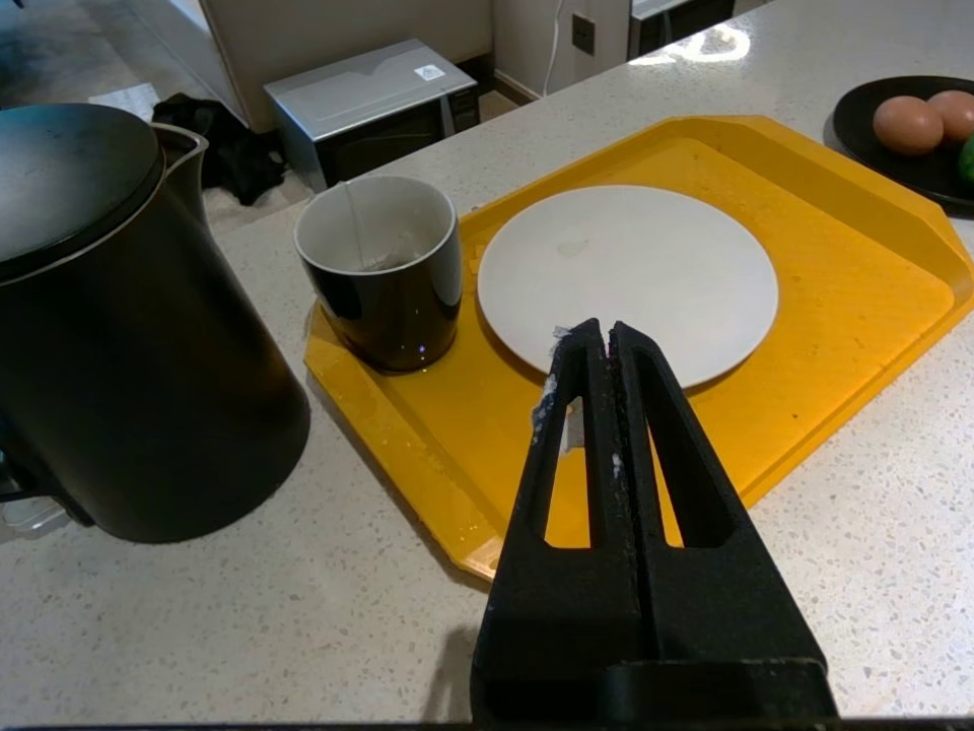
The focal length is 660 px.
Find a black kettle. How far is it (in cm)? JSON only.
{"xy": [81, 331], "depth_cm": 25.1}
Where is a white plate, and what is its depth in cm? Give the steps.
Location: (618, 252)
Opposite edges: (479, 266), (777, 299)
Apparent size = sqrt((777 - 479)^2 + (299 - 266)^2) = 300 px
Real size ≈ 20.8 cm
Depth = focal length * real size / apparent size = 660 * 20.8 / 300 = 45.8 cm
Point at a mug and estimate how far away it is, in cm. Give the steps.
Location: (378, 247)
Opposite edges: (354, 180), (432, 362)
Apparent size = sqrt((432 - 354)^2 + (362 - 180)^2) = 198 px
Real size ≈ 12.0 cm
Depth = focal length * real size / apparent size = 660 * 12.0 / 198 = 40.0 cm
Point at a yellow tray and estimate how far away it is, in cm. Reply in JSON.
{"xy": [880, 280], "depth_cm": 48.3}
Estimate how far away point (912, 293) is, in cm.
47.3
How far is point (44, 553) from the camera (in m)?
0.335
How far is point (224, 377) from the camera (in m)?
0.316
